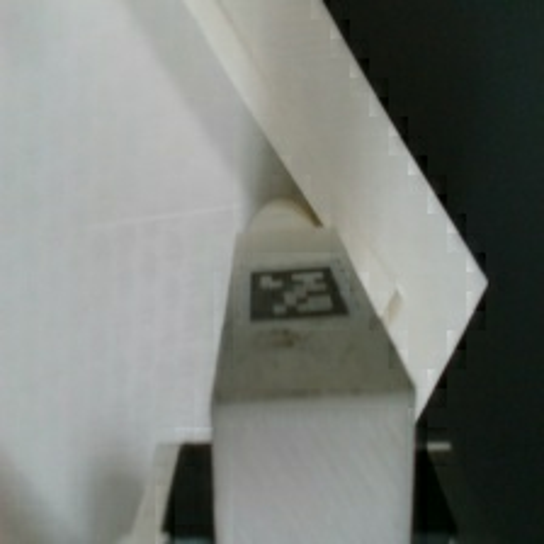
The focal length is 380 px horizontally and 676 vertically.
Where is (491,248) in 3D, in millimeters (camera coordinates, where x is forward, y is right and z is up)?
(152, 85, 4)

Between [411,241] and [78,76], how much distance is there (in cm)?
12.0

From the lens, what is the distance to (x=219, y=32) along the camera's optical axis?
0.371 feet

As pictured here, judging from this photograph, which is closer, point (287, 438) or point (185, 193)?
point (287, 438)

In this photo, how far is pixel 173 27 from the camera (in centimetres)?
13.7

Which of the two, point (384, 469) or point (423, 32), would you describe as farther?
point (423, 32)

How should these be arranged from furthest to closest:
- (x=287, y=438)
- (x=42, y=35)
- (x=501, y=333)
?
(x=501, y=333) → (x=42, y=35) → (x=287, y=438)

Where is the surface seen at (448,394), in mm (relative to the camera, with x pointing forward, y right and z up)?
(159, 71, -29)

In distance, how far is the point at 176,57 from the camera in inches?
5.44

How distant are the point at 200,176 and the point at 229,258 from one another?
21 millimetres

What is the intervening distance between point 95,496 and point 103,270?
0.180 feet

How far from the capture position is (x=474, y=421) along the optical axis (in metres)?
0.161

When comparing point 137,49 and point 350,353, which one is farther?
point 137,49

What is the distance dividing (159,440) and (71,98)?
8.1 cm

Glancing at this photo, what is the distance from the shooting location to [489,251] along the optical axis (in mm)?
152

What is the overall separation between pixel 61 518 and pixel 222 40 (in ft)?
0.428

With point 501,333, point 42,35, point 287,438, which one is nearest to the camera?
point 287,438

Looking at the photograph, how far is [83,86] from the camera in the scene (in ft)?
0.455

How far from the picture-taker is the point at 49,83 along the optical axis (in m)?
0.138

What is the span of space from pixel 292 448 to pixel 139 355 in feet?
0.347

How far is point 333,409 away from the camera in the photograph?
0.207 feet

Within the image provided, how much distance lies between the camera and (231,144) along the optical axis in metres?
0.143

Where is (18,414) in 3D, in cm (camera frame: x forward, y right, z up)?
(15.4, -10.4, -3.3)
